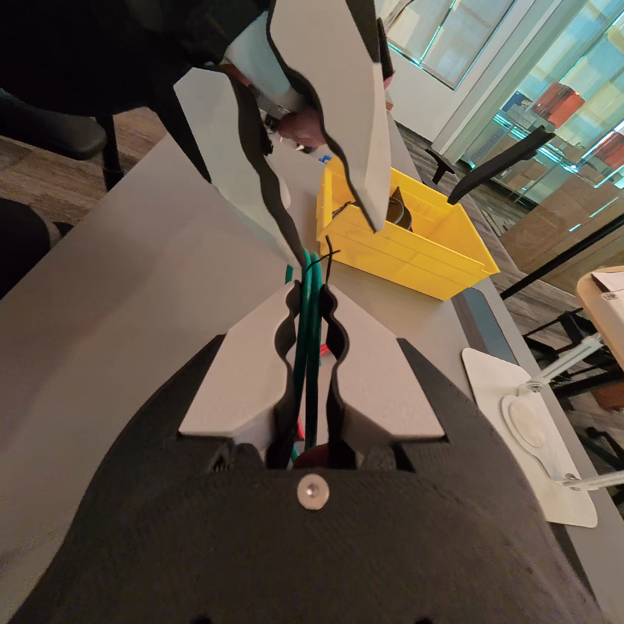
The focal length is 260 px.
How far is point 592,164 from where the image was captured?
4.140 m

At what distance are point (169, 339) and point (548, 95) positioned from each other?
19.429ft

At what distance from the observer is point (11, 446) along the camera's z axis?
17.2 centimetres

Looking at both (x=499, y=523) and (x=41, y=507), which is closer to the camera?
(x=499, y=523)

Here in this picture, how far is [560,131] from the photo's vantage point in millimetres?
4015

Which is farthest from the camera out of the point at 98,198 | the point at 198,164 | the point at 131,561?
the point at 98,198

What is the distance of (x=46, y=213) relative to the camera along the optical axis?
1070 mm

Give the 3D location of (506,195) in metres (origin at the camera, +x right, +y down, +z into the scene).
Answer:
(3.476, -2.082, 4.678)

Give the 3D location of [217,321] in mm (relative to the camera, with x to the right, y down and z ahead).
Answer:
(-103, 10, 284)

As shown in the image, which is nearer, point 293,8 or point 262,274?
point 293,8

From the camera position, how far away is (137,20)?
4.20 inches

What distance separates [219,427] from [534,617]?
0.062 m

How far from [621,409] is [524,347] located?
2410 millimetres

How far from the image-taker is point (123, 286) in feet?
0.862

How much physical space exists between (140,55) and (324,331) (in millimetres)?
279

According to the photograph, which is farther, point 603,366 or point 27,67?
point 603,366

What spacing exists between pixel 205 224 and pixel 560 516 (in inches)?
22.94

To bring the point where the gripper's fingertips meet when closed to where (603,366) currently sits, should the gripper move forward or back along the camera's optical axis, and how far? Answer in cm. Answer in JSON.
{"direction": "forward", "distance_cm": 138.1}

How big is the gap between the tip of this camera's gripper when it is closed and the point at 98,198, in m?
1.540

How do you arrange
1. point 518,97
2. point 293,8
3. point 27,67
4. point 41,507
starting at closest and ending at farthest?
1. point 293,8
2. point 41,507
3. point 27,67
4. point 518,97

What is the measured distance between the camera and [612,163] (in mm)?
4060

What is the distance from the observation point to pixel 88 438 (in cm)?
18.9

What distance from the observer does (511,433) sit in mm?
366

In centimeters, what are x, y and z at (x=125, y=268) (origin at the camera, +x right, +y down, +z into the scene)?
(-19.6, -4.6, 27.5)

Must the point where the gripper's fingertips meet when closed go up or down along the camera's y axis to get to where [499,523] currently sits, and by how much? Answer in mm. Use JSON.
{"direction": "down", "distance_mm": 54}

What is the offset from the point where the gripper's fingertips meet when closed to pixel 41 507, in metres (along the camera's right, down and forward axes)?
(-0.168, 0.136, 0.010)

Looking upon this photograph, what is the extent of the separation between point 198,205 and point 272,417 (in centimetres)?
38.7
